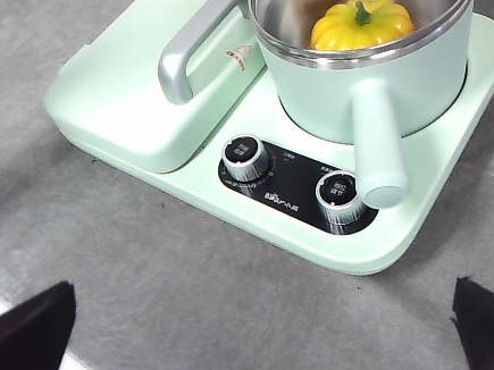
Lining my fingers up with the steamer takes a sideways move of 0.075 meters to the right.
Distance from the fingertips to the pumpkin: 0.308 meters.
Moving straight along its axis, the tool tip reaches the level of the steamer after 0.228 meters.
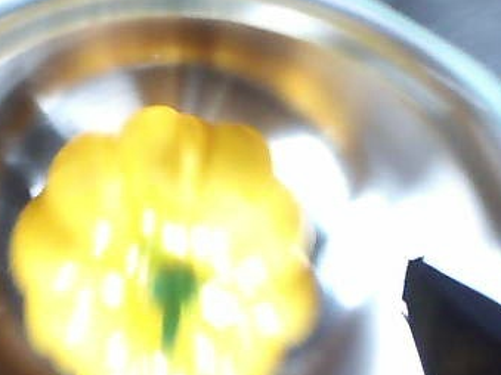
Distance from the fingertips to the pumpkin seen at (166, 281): 0.033 meters.
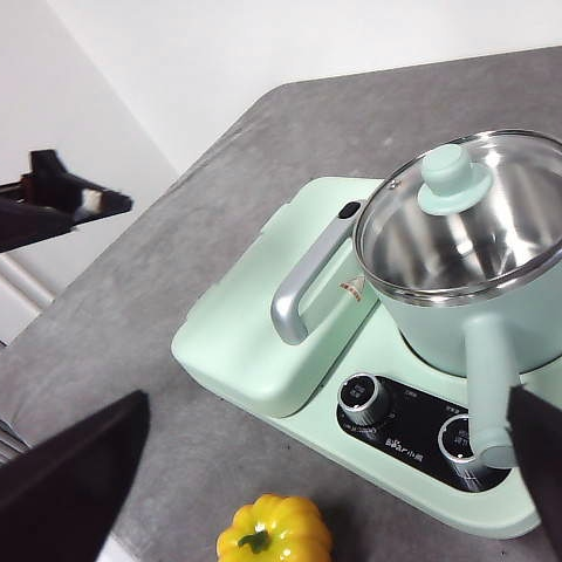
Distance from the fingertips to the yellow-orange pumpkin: 0.280 meters.
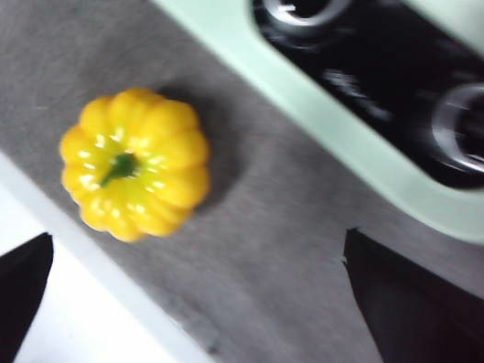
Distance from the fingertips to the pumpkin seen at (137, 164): 0.094 meters.
